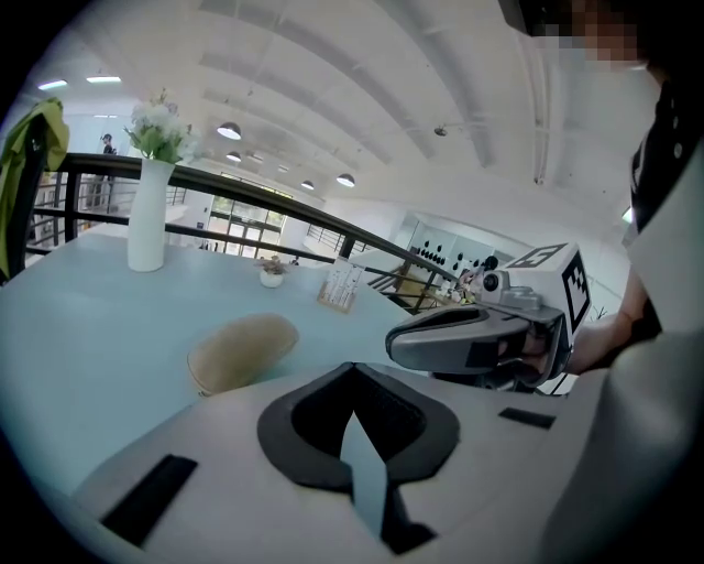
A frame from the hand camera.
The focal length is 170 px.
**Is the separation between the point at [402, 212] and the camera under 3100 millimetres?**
No.

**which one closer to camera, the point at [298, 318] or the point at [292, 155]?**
The point at [298, 318].

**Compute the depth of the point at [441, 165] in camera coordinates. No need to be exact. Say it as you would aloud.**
Three thousand three hundred eighty millimetres.

